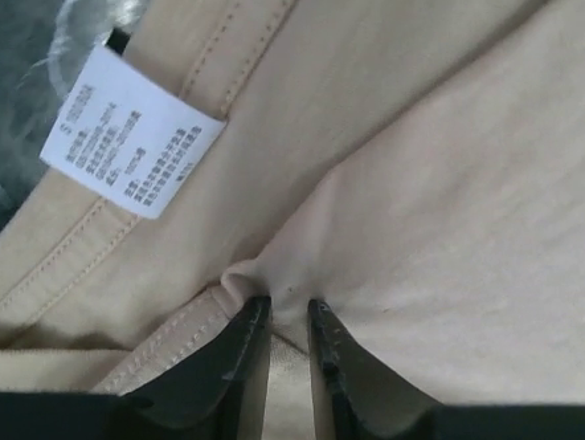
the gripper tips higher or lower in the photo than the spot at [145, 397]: higher
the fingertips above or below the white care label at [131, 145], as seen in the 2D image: below
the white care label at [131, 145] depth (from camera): 11.7 cm
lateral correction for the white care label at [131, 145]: left
